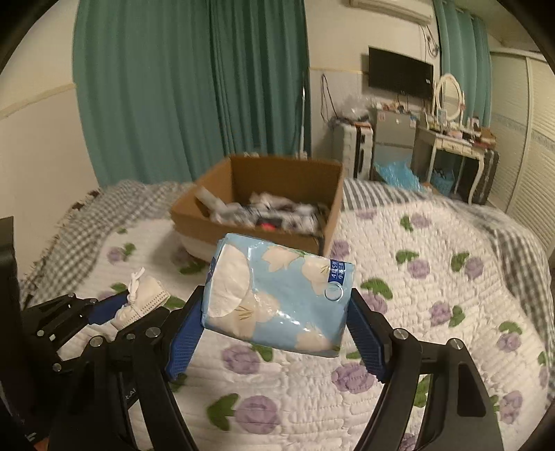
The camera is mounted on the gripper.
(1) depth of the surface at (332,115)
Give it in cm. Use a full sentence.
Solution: The range from the camera to the surface at (332,115) is 177.6cm.
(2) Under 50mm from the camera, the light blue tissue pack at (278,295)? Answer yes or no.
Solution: No
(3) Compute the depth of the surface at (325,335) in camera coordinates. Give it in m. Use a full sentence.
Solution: From where the picture was taken, the surface at (325,335) is about 0.094m away.
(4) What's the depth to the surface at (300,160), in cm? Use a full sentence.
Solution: The distance between the lens and the surface at (300,160) is 35.3cm.
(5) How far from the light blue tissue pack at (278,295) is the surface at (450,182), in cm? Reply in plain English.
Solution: Straight-line distance, the surface at (450,182) to the light blue tissue pack at (278,295): 227.9cm.
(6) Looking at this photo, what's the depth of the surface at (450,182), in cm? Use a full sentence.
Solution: The surface at (450,182) appears at a camera distance of 154.2cm.
